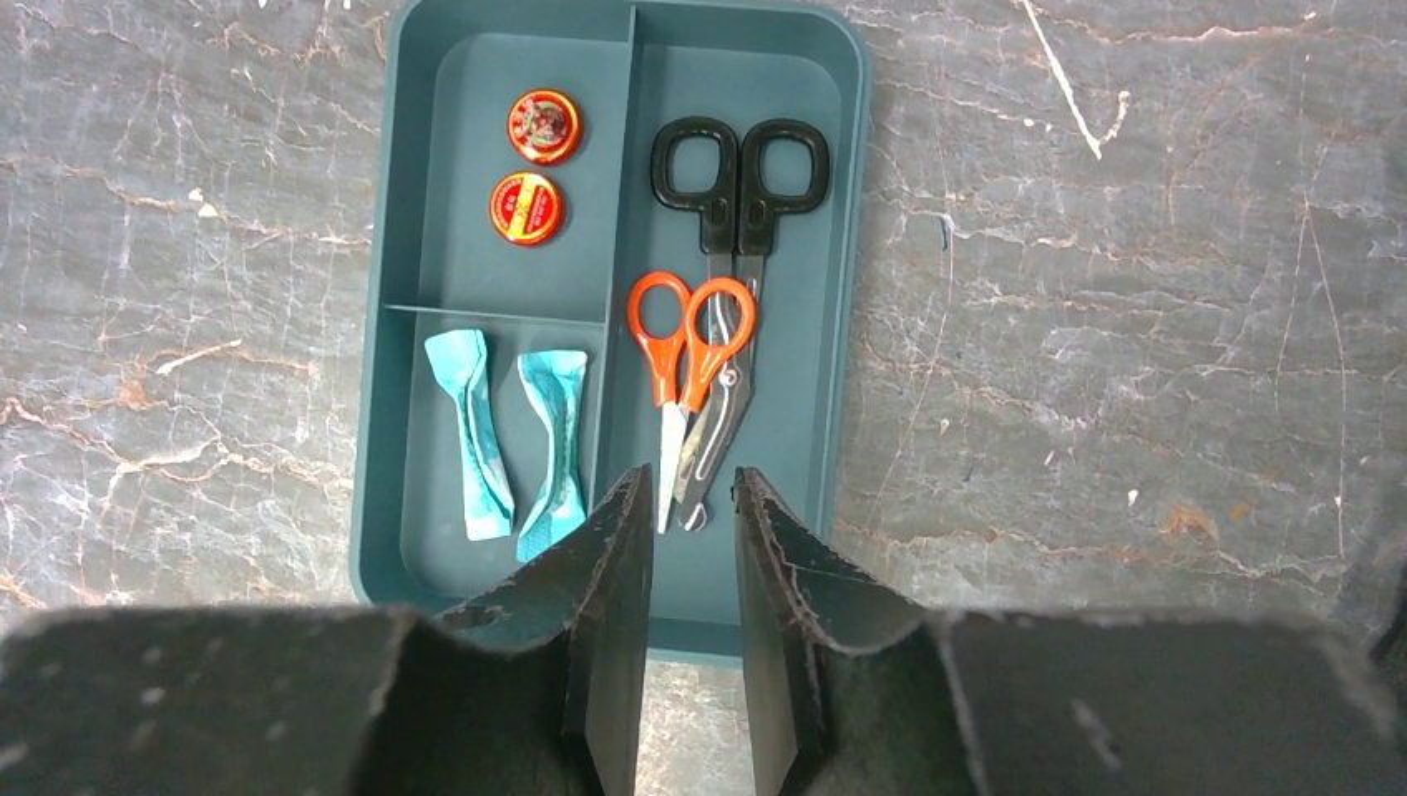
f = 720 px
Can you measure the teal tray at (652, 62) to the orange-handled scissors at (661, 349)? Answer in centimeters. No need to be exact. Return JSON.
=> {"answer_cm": 10}
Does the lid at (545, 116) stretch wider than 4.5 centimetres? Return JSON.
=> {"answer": false}
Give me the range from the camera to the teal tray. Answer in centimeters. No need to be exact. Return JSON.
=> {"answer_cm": 25}
